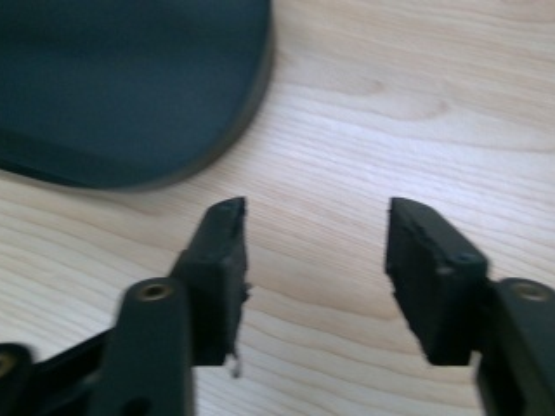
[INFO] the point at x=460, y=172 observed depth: 7.1 inches
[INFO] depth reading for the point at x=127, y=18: 7.5 inches
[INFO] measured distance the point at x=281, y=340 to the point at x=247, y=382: 1.1 inches
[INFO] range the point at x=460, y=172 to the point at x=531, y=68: 2.4 inches
